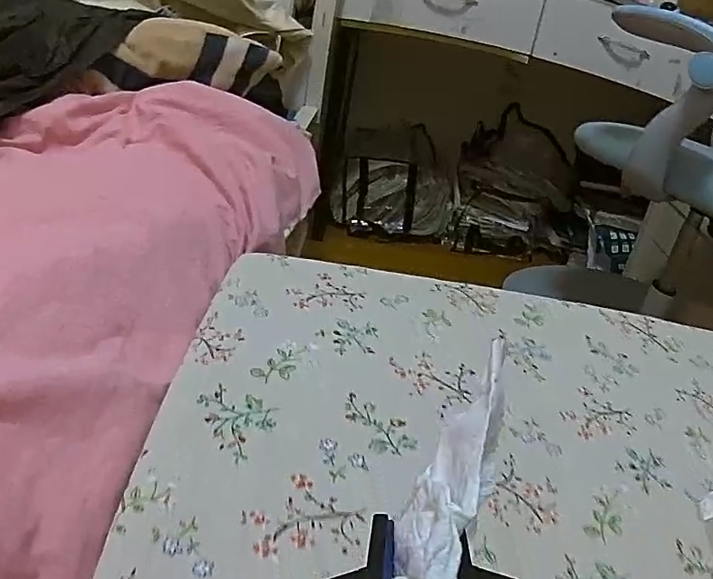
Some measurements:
In the real scene, the spot at (335, 231) and the spot at (197, 158) are separated by 100 cm, point to point.
The camera sees the spot at (197, 158) at a depth of 55 cm.
The distance between the lens and the spot at (69, 14) is 64 cm.
The range from the camera to the spot at (515, 369) is 38 cm.
